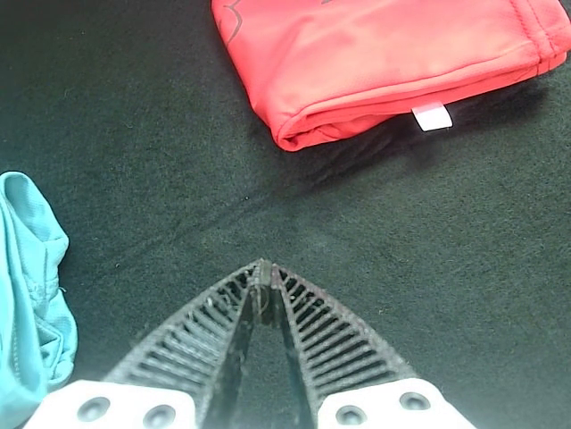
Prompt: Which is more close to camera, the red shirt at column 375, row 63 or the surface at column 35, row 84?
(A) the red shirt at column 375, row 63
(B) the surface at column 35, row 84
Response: (A) the red shirt at column 375, row 63

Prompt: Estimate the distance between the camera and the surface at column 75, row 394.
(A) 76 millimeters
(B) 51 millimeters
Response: (A) 76 millimeters

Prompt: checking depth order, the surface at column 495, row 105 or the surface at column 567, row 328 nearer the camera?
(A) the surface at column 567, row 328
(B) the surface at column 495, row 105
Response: (A) the surface at column 567, row 328

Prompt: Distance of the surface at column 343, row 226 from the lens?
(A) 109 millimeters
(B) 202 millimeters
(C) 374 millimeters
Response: (B) 202 millimeters

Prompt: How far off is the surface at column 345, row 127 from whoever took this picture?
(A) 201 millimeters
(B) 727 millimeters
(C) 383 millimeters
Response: (A) 201 millimeters

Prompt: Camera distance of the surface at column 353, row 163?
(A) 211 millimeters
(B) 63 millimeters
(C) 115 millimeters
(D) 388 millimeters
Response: (A) 211 millimeters

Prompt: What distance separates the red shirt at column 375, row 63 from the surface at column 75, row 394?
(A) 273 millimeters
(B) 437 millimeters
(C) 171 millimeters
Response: (C) 171 millimeters

